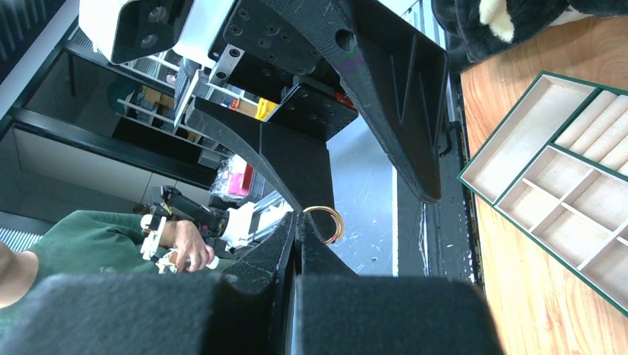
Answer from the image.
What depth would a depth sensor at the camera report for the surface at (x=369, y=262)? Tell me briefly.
Roughly 0.53 m.

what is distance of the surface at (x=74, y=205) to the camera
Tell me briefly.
Around 3.79 m.

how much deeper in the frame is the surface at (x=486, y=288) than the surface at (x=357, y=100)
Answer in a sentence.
The surface at (x=486, y=288) is farther by 0.22 m.

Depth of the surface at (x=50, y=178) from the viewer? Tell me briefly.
Looks like 3.78 m.

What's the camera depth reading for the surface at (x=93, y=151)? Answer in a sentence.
The surface at (x=93, y=151) sits about 3.62 m away.

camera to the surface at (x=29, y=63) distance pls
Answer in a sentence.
The surface at (x=29, y=63) sits about 3.48 m away.

